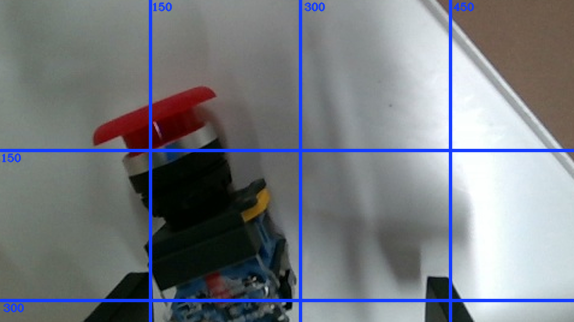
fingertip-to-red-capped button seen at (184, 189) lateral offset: left 31 mm
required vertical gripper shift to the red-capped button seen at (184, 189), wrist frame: up 41 mm
